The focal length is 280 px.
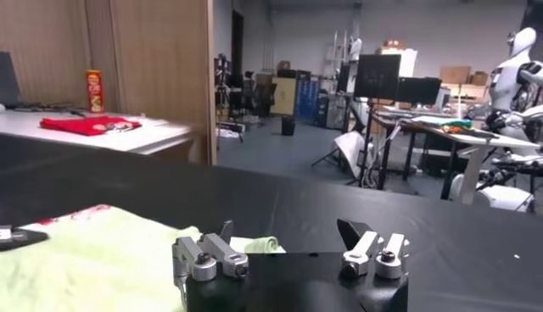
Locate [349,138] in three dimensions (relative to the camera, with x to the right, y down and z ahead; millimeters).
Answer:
(926, -269, 3371)

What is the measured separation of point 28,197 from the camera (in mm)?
472

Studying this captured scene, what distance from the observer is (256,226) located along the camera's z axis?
430 millimetres

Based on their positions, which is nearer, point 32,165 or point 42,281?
point 42,281

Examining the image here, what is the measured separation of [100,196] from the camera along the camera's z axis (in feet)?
1.62

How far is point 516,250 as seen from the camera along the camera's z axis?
1.338 ft

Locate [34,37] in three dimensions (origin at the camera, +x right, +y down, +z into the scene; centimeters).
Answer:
(-118.7, -61.3, 137.8)

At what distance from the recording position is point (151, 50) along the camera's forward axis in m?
1.47

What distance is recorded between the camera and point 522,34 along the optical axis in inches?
84.98

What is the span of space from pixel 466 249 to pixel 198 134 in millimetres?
1102

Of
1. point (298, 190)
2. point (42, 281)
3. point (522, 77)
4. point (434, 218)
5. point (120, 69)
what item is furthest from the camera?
point (522, 77)

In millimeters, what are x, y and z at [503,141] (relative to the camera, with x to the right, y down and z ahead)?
(1118, -96, 1342)

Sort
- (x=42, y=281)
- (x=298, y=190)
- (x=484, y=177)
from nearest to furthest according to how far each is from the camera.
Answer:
(x=42, y=281) → (x=298, y=190) → (x=484, y=177)

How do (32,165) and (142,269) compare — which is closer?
(142,269)

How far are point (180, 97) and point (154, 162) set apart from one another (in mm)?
954

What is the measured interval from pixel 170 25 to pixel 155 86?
330 millimetres

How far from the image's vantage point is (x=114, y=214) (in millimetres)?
382

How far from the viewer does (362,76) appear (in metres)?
2.15

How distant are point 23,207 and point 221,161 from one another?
3007mm

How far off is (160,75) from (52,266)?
1.41 m

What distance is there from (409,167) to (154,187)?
3.26 m

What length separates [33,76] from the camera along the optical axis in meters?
1.41

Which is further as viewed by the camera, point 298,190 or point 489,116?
point 489,116
